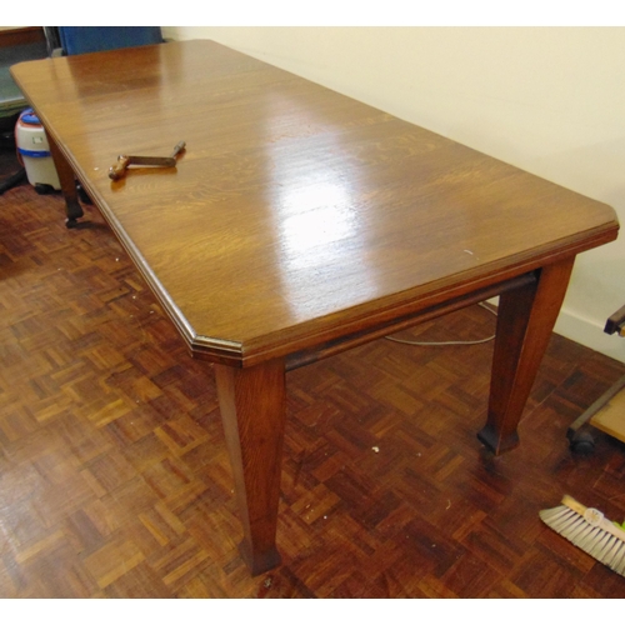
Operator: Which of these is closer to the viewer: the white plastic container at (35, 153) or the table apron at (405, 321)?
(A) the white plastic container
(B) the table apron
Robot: (B) the table apron
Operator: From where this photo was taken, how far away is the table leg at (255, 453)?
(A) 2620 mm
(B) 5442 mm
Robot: (A) 2620 mm
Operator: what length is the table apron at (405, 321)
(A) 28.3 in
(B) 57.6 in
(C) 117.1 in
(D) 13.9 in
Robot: (A) 28.3 in
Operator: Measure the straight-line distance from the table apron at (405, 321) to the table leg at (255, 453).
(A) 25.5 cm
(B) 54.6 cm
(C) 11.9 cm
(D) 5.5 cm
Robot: (B) 54.6 cm
